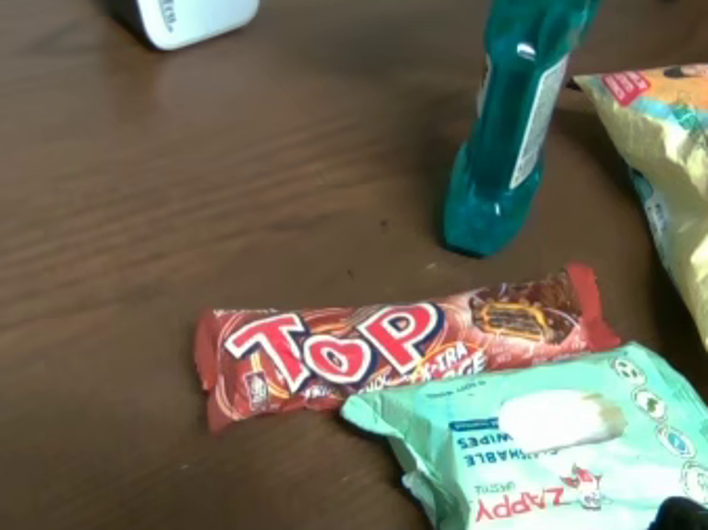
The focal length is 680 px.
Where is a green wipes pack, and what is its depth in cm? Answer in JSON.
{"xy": [547, 451], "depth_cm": 21.7}
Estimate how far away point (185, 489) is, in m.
0.243
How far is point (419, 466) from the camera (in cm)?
21.8
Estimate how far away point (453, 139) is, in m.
0.389
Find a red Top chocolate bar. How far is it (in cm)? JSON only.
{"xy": [281, 359], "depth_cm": 25.6}
